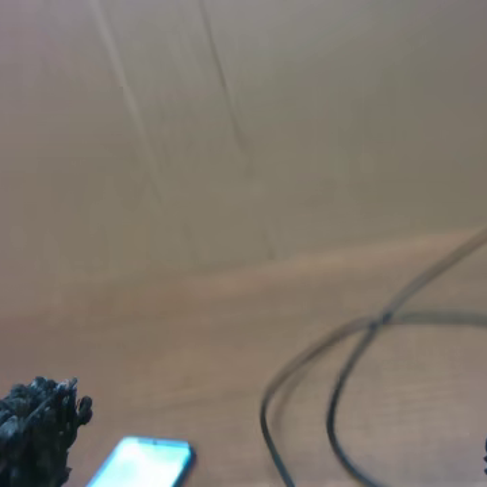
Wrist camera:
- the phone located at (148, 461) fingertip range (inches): 12.1
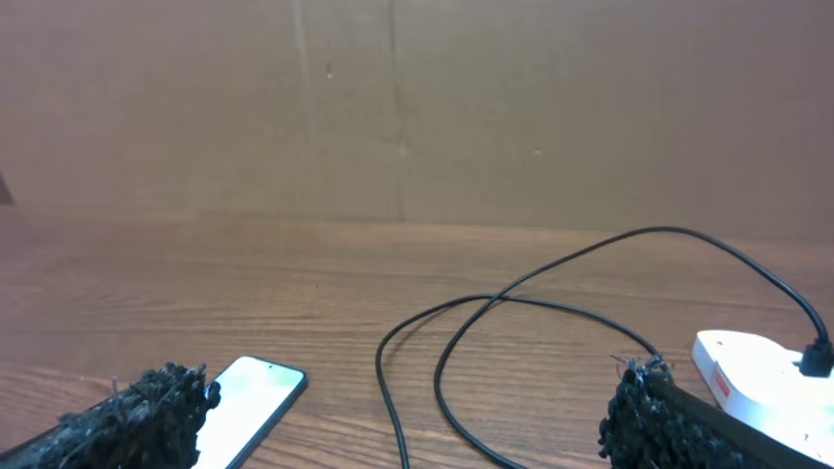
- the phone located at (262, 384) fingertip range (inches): 11.6
